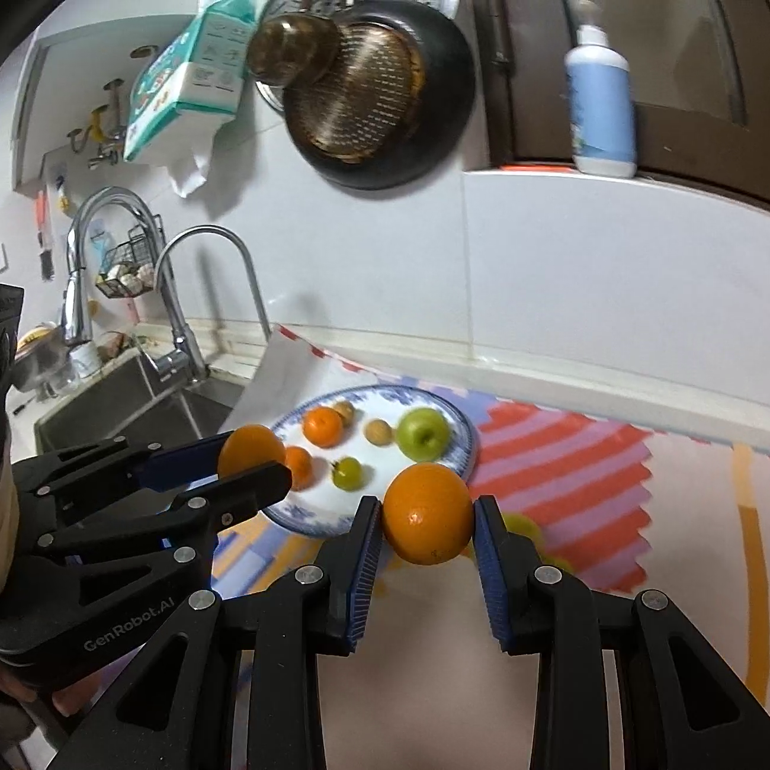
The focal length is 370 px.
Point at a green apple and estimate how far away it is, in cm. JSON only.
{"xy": [423, 434], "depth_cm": 31.5}
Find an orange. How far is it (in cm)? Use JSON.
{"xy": [426, 506], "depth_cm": 10.6}
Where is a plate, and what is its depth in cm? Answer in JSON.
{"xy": [321, 509], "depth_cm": 29.4}
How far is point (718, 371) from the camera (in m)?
0.275
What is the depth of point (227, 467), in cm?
14.6
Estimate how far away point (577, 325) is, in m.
0.330
